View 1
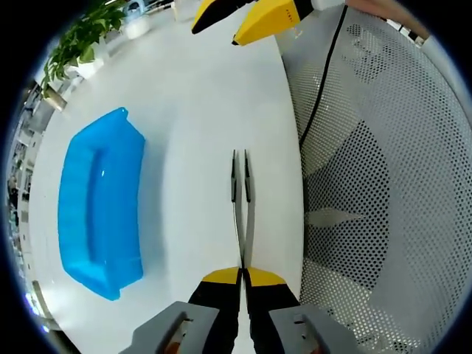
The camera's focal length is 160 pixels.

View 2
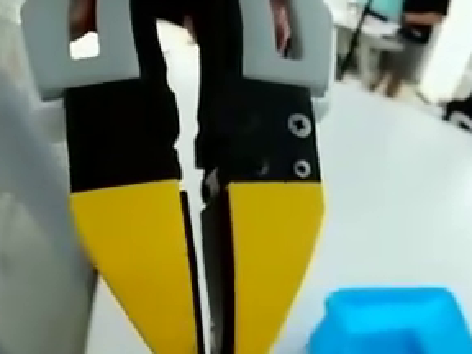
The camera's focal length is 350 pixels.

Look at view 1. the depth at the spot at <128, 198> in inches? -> 5 inches
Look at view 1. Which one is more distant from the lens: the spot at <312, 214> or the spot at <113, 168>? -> the spot at <312, 214>
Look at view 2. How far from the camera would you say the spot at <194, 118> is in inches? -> 18 inches
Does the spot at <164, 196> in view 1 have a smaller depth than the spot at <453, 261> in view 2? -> yep
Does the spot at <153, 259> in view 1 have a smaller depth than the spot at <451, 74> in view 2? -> yep
